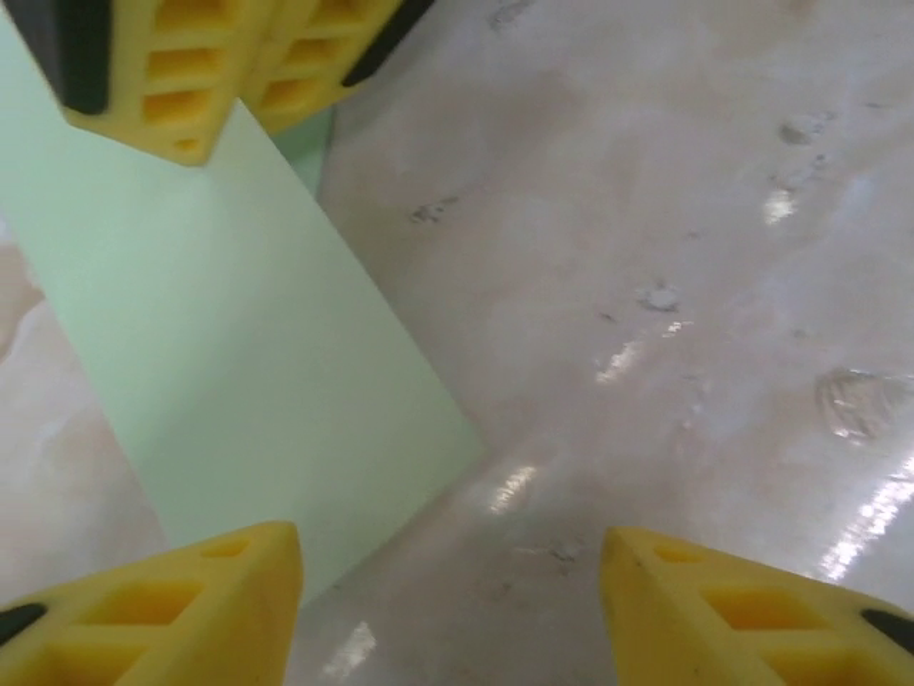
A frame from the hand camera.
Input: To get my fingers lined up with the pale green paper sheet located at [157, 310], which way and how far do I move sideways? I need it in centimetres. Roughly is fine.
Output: 6 centimetres left to line up with the pale green paper sheet located at [157, 310].
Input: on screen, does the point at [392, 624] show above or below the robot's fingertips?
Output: In the camera image, the point at [392, 624] is below the robot's fingertips.
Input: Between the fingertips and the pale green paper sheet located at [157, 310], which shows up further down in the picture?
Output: In the picture, the fingertips appear further down.
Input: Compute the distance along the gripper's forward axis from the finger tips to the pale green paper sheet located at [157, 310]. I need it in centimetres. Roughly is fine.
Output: About 4 centimetres along the axis.
